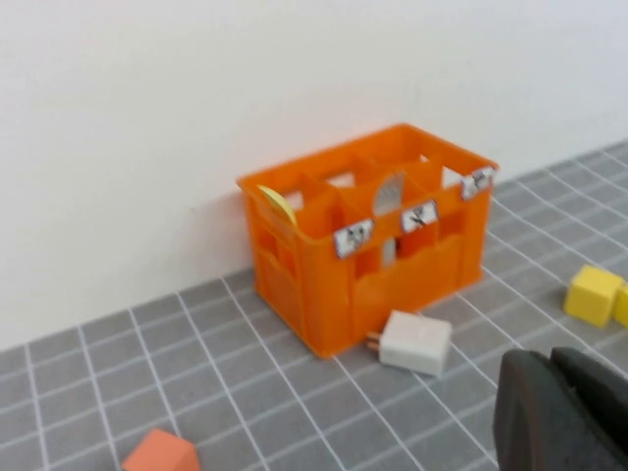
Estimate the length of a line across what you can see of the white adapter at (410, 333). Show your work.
Actual size ≈ 4.9 cm
Edges: (402, 368), (416, 314)
Size in pixels = √((416 - 402)² + (368 - 314)²) = 56 px
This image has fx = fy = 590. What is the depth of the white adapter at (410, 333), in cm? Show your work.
Distance = focal length × actual size / size in pixels = 590 × 4.9 / 56 = 51.6 cm
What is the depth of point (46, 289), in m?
0.563
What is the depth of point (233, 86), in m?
0.541
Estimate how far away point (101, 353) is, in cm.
56.1
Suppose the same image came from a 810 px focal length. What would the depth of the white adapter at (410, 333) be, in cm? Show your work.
Distance = focal length × actual size / size in pixels = 810 × 4.9 / 56 = 70.9 cm
